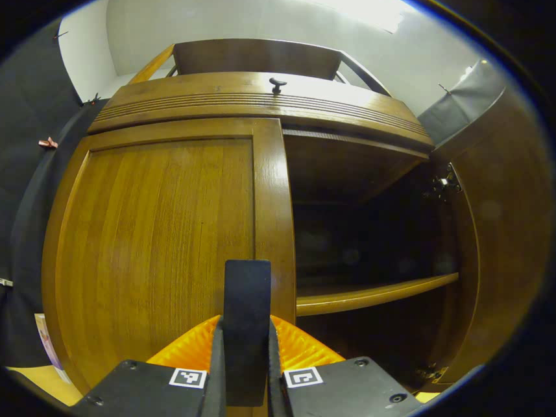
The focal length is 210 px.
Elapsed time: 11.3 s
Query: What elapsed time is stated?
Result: The stated elapsed time is 11.3 s.
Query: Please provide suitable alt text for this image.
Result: A gripper with orange fingers faces a partly open wooden cabinet.
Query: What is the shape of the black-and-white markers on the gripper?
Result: The markers are roughly square.
Query: How far away does the point at (376, 294) sit from the point where this was shot in mm? No need to be exact. Answer in JSON.
Result: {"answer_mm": 198}
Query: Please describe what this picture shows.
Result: The picture is a wide-angle view of a brown wooden cabinet with its left door closed and its right side open, revealing a dark interior with a shelf, while a gripper with orange fingers and black-and-white markers appears at the bottom.
